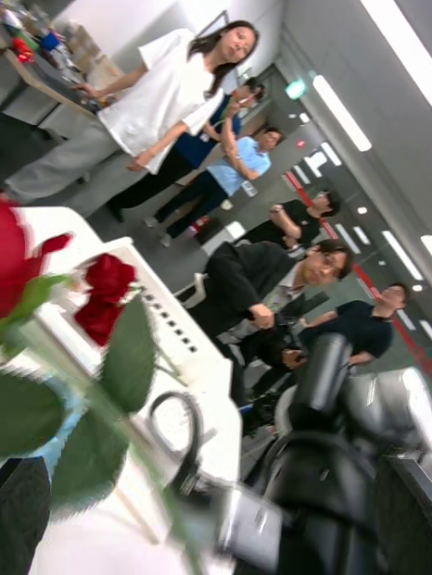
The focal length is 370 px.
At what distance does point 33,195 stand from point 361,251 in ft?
14.59

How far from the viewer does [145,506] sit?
1.676 ft

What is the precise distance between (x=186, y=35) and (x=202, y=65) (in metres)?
0.17

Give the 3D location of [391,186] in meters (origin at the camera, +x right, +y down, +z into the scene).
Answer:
(2.250, -1.298, 4.648)

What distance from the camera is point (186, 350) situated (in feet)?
2.69

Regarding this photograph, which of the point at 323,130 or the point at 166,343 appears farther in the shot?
the point at 323,130

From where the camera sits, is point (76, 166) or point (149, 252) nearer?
point (76, 166)

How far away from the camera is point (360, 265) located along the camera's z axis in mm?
5226

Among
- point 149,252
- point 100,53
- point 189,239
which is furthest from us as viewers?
point 189,239

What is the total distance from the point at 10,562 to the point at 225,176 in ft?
13.86

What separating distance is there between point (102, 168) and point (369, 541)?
7.065 ft

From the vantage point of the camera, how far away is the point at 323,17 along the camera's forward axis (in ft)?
12.53

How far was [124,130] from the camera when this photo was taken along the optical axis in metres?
1.93

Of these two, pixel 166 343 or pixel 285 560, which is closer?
pixel 285 560

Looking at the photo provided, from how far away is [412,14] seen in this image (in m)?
2.70

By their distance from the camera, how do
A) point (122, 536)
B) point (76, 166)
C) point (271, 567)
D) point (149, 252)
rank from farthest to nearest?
point (149, 252) → point (76, 166) → point (122, 536) → point (271, 567)

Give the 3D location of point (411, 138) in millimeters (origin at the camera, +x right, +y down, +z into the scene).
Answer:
(2045, -1569, 3793)

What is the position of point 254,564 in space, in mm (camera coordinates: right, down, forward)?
(19, 140, 181)

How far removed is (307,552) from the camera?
0.641 ft

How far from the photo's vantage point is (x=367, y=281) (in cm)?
523.1

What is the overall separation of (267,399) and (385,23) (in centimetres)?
323.3

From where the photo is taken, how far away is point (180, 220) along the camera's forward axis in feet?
14.34

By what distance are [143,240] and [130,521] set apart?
3280mm
